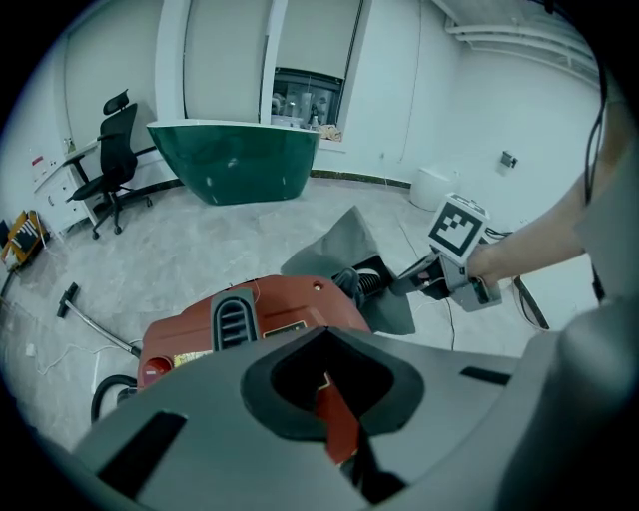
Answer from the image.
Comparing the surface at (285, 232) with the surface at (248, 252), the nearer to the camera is the surface at (248, 252).
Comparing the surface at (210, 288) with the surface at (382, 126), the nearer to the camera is the surface at (210, 288).
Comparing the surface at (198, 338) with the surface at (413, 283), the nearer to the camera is the surface at (198, 338).
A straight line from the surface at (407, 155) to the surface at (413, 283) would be 232 cm long.
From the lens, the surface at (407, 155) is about 172 cm away.
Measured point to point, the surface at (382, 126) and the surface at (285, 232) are 173 cm apart.
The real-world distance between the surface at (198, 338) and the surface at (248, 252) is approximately 69 cm.
